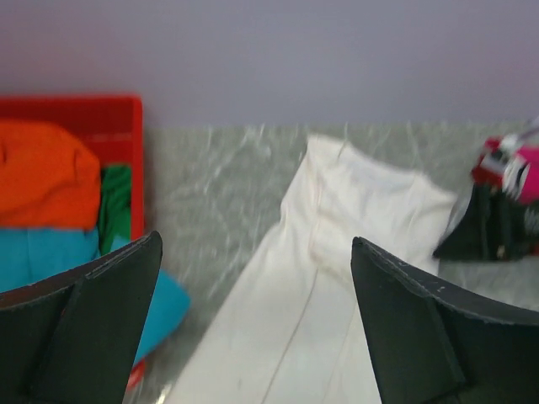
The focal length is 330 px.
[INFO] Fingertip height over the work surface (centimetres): 30.2
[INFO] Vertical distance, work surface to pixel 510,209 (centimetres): 13.5
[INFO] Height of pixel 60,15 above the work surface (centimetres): 19.0
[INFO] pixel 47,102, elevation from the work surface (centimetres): 7.4
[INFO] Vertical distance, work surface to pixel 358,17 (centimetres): 21.0
